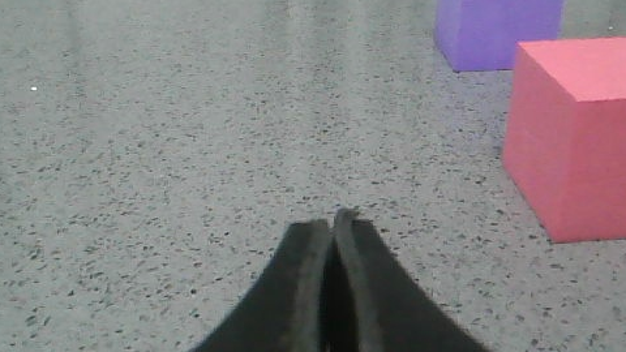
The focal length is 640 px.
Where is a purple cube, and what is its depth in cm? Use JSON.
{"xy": [500, 5], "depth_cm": 37.2}
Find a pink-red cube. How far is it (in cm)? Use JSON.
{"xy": [618, 134], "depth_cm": 22.2}
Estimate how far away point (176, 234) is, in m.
0.248
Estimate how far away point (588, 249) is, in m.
0.237
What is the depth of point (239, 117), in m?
0.337
